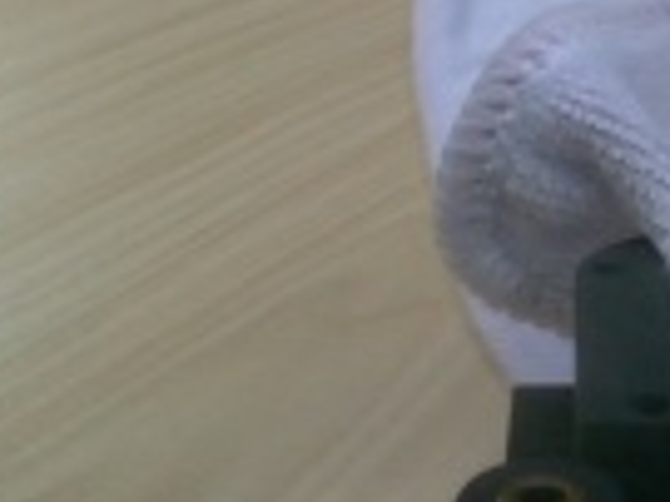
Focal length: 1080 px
When the point at column 632, row 186 and the point at column 369, row 2 are compared by camera distance, the farther is the point at column 369, row 2.
Between the point at column 67, row 131 and the point at column 652, row 429, the object deeper in the scene is the point at column 67, row 131.
The 3D distance between the point at column 647, row 400 and the point at column 349, row 91 comes to 10 in.
